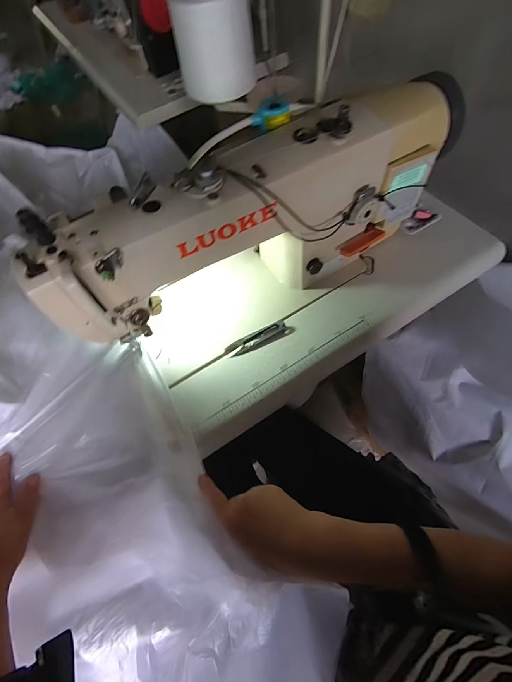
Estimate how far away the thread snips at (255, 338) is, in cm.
48.5
